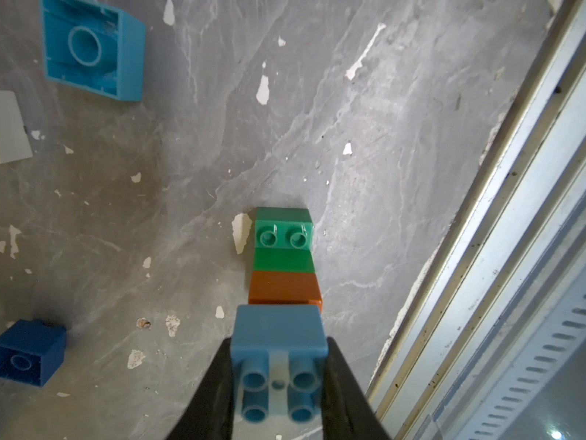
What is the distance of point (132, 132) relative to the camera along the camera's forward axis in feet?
0.410

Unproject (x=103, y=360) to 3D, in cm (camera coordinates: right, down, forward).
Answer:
(-15.0, 10.4, 18.4)

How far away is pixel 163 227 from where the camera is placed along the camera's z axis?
0.147m

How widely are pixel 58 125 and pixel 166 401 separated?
0.212 metres

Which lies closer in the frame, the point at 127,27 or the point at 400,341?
the point at 127,27

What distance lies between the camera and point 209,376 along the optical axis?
0.072 meters

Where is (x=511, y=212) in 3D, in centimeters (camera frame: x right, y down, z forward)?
(13.0, -0.4, 15.9)

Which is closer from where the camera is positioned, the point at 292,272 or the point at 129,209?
the point at 292,272

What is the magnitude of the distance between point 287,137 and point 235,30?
0.173ft

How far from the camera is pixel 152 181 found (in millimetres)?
136

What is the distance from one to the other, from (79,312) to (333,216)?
191mm

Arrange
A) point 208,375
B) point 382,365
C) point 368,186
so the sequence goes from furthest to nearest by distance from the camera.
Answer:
point 382,365
point 368,186
point 208,375

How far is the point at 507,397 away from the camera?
0.219 meters

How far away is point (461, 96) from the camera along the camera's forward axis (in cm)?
13.3

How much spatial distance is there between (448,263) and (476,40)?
0.117 meters

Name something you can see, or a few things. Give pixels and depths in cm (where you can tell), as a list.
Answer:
- orange-brown brick [284, 287]
- green brick [284, 232]: 13.2 cm
- light blue brick [279, 331]: 8.4 cm

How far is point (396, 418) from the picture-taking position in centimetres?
22.9

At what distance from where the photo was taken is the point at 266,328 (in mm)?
85
